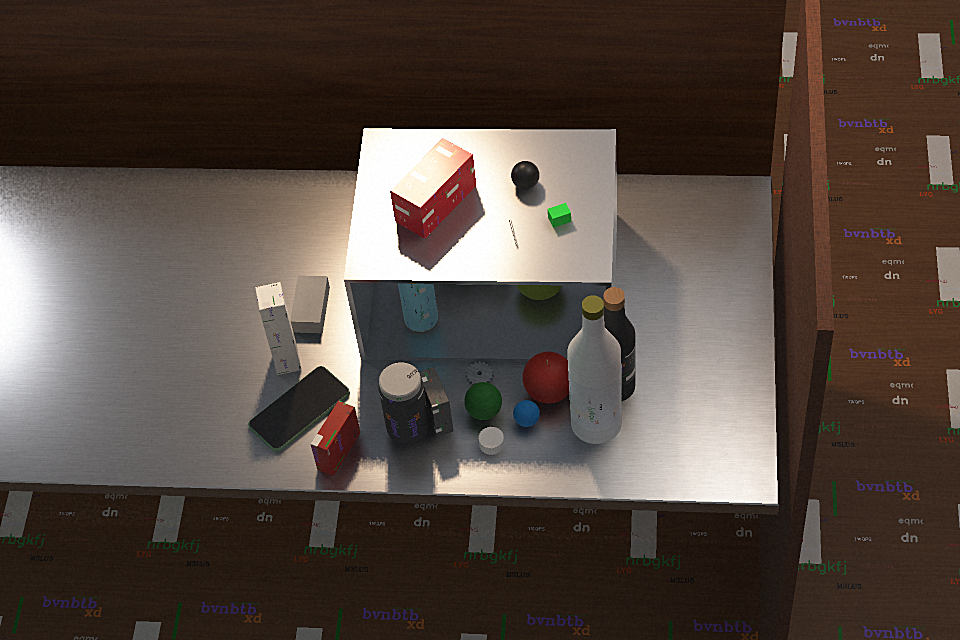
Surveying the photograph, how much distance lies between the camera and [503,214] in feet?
9.088

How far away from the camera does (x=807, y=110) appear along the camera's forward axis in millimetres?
2559

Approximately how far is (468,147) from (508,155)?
64 millimetres

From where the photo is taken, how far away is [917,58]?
423.6cm

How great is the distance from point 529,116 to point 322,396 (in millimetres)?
666

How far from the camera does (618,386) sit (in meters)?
2.679

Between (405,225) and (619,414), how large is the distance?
421 millimetres

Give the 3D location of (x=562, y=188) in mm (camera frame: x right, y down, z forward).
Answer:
(123, -197, 2791)

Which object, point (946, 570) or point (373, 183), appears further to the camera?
point (946, 570)

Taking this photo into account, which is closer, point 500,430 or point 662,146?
point 500,430

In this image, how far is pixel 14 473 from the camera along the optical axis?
9.217 feet

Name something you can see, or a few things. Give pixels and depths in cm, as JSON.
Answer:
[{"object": "box", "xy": [335, 438], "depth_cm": 272.4}]

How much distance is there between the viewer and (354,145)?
10.791ft

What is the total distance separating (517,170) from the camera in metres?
2.767

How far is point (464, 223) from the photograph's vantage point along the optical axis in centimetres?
276.5

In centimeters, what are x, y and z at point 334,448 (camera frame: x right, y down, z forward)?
(-21.3, 18.8, 273.3)

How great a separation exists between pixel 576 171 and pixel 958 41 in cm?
177.9

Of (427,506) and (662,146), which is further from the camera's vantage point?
(427,506)
